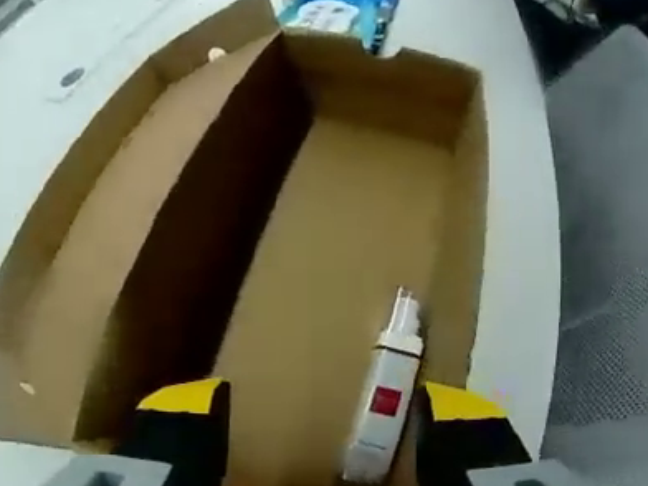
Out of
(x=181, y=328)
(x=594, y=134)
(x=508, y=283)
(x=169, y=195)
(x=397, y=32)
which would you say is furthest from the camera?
(x=397, y=32)

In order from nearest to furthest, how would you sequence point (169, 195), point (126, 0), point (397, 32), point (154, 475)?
point (154, 475) → point (169, 195) → point (397, 32) → point (126, 0)

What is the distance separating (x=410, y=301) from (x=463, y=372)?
0.255ft

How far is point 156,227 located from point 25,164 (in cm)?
30.3

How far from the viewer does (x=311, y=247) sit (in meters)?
0.242

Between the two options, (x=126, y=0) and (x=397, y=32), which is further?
(x=126, y=0)

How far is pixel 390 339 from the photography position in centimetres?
18.9

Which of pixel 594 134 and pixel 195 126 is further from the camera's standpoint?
pixel 594 134

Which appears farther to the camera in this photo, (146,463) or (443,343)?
(443,343)

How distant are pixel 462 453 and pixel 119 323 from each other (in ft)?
0.472

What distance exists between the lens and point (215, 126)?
7.20 inches

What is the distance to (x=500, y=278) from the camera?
0.773 ft

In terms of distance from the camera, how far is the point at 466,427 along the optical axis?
0.078 m

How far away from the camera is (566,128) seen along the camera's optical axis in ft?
0.994

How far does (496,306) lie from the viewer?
0.227m

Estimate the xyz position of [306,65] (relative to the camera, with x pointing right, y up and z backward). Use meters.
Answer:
(-0.013, 0.136, -0.243)

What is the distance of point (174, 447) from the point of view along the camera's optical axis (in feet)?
0.222

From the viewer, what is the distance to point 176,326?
0.181m

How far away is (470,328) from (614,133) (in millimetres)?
279

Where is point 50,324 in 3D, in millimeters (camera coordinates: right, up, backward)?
(-172, -55, -166)

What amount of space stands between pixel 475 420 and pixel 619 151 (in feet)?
1.014

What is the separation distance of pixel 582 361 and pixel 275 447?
0.794ft

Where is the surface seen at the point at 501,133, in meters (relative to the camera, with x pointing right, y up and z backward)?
(0.175, 0.106, -0.299)
